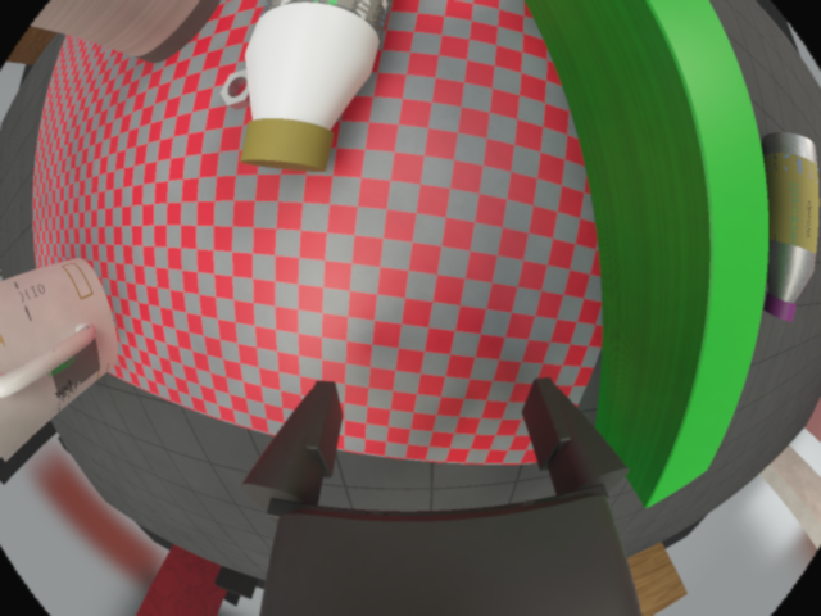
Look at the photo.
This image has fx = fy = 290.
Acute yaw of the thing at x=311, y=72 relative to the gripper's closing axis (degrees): 79
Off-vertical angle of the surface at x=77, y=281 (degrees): 2
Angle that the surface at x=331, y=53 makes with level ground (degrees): 46
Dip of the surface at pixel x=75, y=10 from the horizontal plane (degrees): 90
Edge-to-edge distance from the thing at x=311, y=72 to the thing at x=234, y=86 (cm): 1
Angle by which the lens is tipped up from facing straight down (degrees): 19
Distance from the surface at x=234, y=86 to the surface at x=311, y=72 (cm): 6
